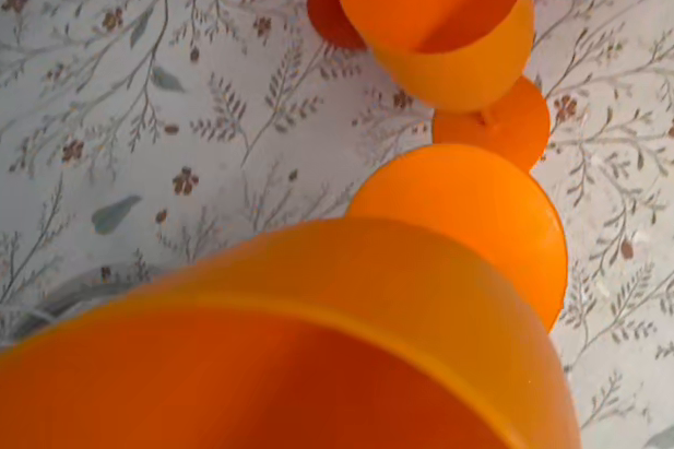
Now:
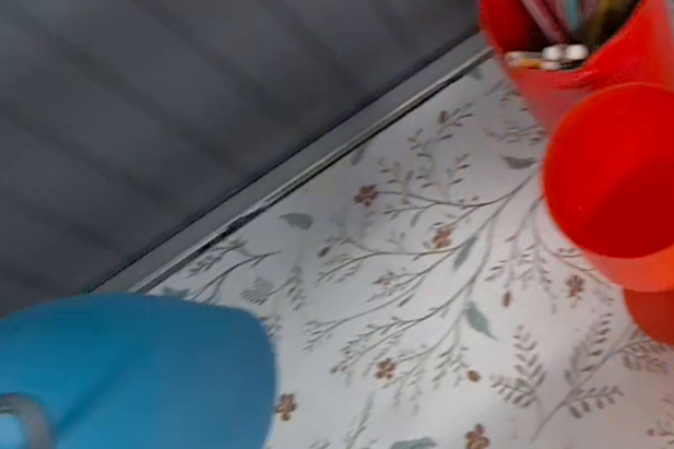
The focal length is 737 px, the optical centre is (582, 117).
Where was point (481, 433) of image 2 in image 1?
[188, 174]
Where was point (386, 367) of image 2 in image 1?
[72, 149]
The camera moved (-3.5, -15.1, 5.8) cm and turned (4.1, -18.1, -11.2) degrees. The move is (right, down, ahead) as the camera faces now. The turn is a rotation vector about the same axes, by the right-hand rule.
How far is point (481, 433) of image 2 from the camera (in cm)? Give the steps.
Same point in image 1: (188, 174)
Lens distortion: small, but non-square pixels can throw off triangulation
Depth by eye ≈ 46.2 cm
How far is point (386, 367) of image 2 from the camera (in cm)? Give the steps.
Same point in image 1: (72, 149)
Lens distortion: small, but non-square pixels can throw off triangulation
Depth by eye ≈ 49.6 cm
